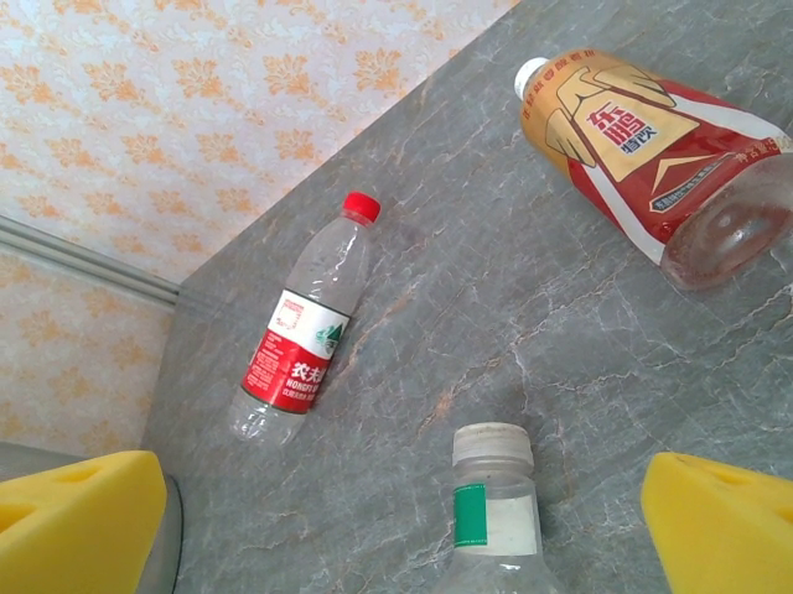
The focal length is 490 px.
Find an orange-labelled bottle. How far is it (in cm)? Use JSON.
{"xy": [651, 149], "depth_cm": 21.4}
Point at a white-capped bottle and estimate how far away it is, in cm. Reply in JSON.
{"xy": [492, 514], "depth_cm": 22.0}
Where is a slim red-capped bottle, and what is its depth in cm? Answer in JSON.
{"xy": [301, 353], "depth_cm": 38.6}
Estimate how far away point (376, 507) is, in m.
0.328
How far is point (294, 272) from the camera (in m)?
0.407
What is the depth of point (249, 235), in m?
0.675
